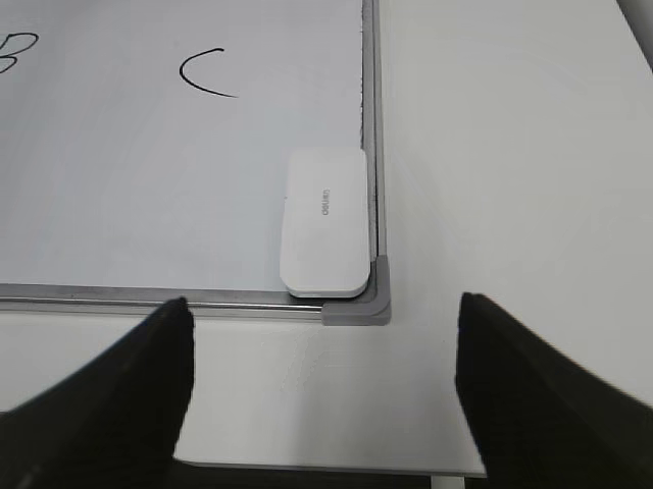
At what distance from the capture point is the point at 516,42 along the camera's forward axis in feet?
1.697

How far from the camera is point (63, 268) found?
373mm

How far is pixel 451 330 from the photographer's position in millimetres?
342

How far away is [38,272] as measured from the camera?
372mm

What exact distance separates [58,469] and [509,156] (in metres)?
0.423

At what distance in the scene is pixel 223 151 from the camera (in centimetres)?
43.6

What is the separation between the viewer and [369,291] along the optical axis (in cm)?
34.7

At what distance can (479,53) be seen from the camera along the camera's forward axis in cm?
50.8

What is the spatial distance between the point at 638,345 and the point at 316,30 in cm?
41.0

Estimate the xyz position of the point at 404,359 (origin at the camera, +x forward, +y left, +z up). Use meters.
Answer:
(0.331, -0.050, -0.088)

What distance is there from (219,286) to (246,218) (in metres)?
0.062

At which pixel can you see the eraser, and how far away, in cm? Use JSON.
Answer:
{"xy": [324, 223], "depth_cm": 36.7}

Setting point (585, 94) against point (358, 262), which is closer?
point (358, 262)

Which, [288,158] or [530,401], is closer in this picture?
[530,401]

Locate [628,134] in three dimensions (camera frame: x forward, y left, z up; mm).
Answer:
(438, -260, 79)

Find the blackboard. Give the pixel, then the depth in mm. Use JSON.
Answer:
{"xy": [144, 204], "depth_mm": 404}

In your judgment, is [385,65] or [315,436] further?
[385,65]

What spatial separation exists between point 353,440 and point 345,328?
0.236ft

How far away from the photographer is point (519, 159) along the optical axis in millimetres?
427
